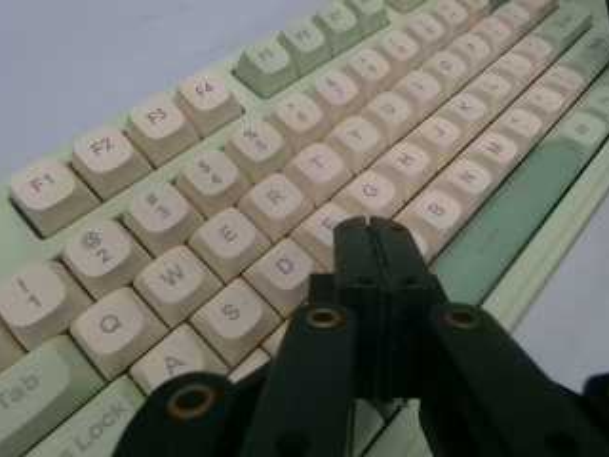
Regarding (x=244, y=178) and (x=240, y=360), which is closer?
(x=240, y=360)

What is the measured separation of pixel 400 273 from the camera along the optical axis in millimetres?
78

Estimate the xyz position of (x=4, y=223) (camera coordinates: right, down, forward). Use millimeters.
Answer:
(-87, -1, 123)

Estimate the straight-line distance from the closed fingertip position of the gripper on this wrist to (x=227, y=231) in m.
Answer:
0.04

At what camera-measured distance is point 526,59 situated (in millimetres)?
170

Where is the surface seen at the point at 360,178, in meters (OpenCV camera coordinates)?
(0.019, -0.016, 0.135)

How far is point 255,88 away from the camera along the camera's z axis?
0.511 ft

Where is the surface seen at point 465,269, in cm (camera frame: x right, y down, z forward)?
(4.8, 1.2, 12.0)

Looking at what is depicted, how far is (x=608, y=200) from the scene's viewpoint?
16.9cm

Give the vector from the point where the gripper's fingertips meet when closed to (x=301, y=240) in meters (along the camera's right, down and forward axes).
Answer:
(-0.016, -0.004, 0.009)

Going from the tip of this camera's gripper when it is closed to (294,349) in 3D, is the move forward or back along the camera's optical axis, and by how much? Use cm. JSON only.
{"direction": "back", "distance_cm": 5.0}

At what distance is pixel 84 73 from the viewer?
0.20 metres

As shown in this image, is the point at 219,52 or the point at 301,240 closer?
the point at 301,240

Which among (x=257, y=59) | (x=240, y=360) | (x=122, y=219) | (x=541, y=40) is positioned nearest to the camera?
(x=240, y=360)

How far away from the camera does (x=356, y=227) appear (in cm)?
9.5

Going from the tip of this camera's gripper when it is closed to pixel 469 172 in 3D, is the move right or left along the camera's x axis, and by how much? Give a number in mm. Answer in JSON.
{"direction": "right", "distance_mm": 41}

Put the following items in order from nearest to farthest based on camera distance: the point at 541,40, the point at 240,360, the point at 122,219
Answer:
the point at 240,360 < the point at 122,219 < the point at 541,40

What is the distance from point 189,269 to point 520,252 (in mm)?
103

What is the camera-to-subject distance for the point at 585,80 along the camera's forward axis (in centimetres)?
16.9

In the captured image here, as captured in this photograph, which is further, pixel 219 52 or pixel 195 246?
pixel 219 52

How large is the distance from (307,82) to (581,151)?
106 millimetres

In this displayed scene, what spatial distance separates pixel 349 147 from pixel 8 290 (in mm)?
104

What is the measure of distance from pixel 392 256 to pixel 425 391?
0.086ft

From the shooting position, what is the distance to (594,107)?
160 millimetres

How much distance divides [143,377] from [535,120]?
156 mm

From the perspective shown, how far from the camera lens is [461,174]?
13.7 cm
